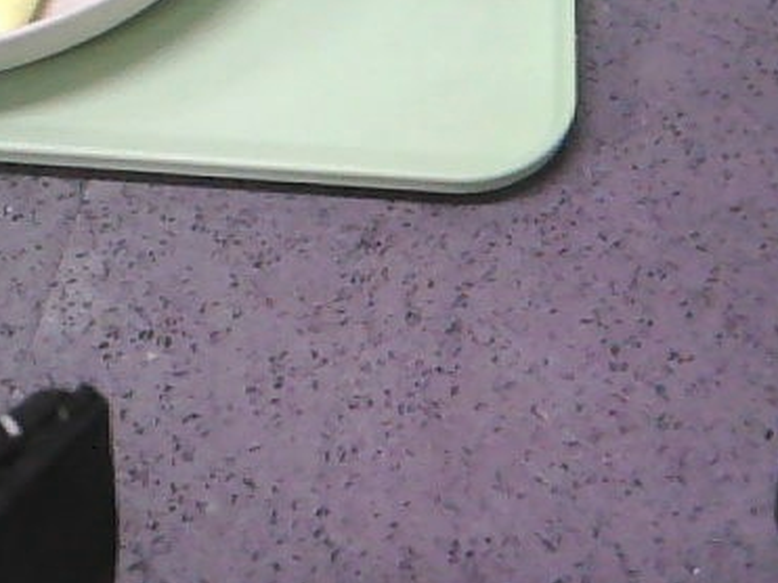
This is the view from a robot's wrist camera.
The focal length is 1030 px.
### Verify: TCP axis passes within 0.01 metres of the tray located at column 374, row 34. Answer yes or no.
No.

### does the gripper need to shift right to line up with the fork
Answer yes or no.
No.

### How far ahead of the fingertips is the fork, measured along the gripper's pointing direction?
Approximately 0.23 metres.

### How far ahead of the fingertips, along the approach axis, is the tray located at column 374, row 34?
Approximately 0.23 metres.

